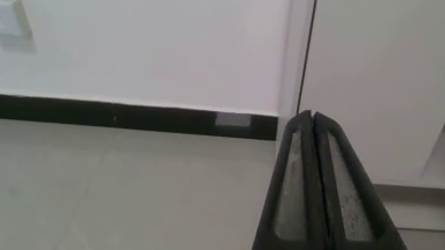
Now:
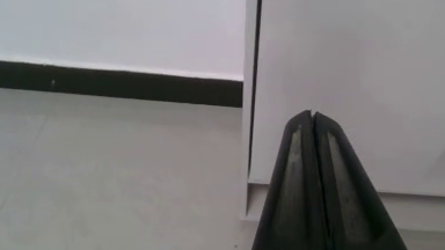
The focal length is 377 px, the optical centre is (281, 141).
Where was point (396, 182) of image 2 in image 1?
[404, 174]
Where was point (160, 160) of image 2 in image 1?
[206, 176]
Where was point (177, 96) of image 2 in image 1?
[217, 129]
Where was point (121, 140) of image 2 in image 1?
[173, 162]
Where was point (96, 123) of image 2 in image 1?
[152, 149]
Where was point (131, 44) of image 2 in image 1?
[186, 85]
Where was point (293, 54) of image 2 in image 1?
[334, 62]
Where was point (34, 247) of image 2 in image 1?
[107, 241]
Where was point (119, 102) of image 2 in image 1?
[170, 134]
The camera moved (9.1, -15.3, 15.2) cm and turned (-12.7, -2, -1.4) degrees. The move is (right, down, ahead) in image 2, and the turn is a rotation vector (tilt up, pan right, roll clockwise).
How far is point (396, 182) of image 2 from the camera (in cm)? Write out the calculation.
Same point in image 1: (404, 174)
Lens distortion: small
With the camera's turn undone = (404, 174) rotated by (12.7, 2, 1.4) degrees = (420, 93)
Parallax in y = 93 - 182 = -89 px
Pixels from centre = 93 - 141 = -48 px
Depth = (focal length · move down - pixels from centre · move ahead) / parallax = (377 · (-15.3) - (-48) · 15.2) / (-89) = (-5768.1 - (-729.6)) / (-89) = -5038.5 / (-89) = 56.6 cm
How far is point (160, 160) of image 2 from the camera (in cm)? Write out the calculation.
Same point in image 1: (206, 176)
Lens distortion: small
With the camera's turn undone = (206, 176) rotated by (12.7, 2, 1.4) degrees = (220, 90)
Parallax in y = 90 - 160 = -70 px
Pixels from centre = 90 - 141 = -51 px
Depth = (focal length · move down - pixels from centre · move ahead) / parallax = (377 · (-15.3) - (-51) · 15.2) / (-70) = (-5768.1 - (-775.2)) / (-70) = -4992.9 / (-70) = 71.3 cm
